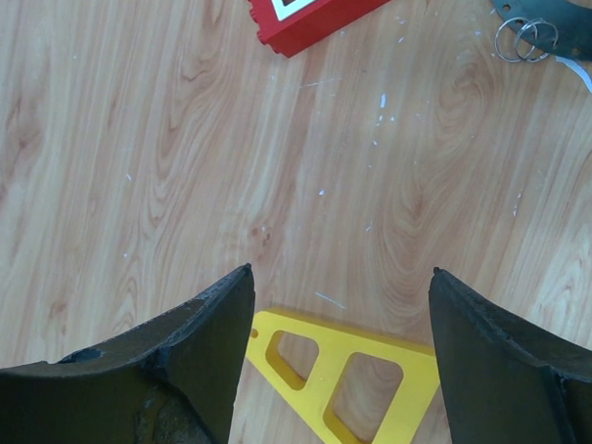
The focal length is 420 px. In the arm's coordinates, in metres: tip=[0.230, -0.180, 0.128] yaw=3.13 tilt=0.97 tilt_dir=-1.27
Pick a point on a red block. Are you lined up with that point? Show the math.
Red block: at (290, 33)
Where the gripper would land if lowered straight down: (420, 258)
Gap right in the image ~ -0.076 m
Gap up in the image ~ 0.138 m
Image right, in the arm's axes = (cos(yaw), sin(yaw)) = (cos(3.13), sin(3.13)) = (-1.000, 0.012)
Image up, in the arm's axes = (-sin(yaw), cos(yaw)) = (-0.012, -1.000)
Move = gap right * image right + gap up * image up = -0.076 * (-1.000, 0.012) + 0.138 * (-0.012, -1.000) = (0.074, -0.139) m
Target = tip + move = (0.230, -0.180) + (0.074, -0.139) = (0.304, -0.319) m
Length of the move = sqrt(0.074**2 + (-0.139)**2) = 0.157 m
Lined up (within 0.02 m)? 0.157 >= 0.02, so no
